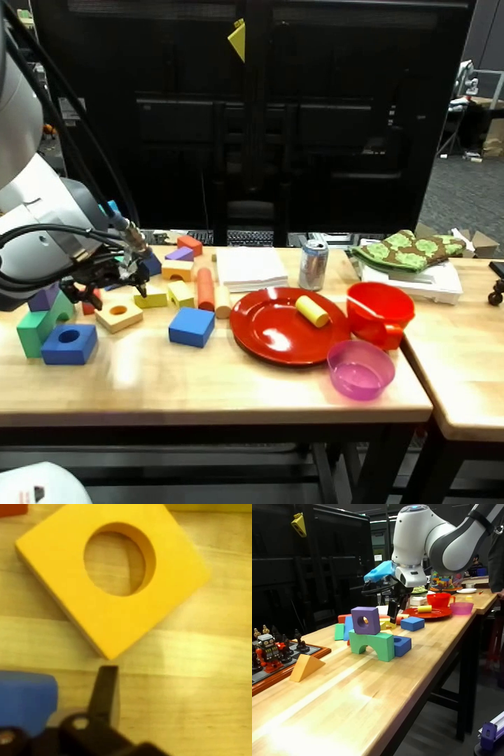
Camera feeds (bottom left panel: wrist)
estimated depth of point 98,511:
21 centimetres.
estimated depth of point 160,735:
25 centimetres.
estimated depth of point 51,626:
23 centimetres.
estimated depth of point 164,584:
22 centimetres.
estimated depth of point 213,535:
26 centimetres.
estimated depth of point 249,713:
26 centimetres.
